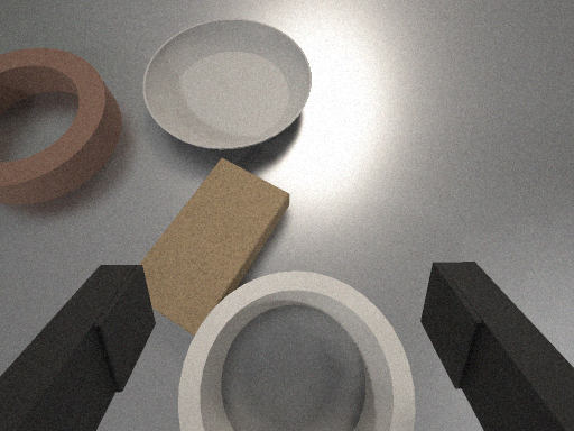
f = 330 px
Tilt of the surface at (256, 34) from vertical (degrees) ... 41
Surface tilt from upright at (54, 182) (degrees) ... 0
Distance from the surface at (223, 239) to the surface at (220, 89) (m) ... 0.124
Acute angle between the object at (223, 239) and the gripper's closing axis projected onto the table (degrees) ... 59
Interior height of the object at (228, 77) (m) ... 0.016
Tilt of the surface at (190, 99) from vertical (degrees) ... 90
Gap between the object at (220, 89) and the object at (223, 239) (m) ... 0.006
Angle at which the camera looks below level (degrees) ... 67
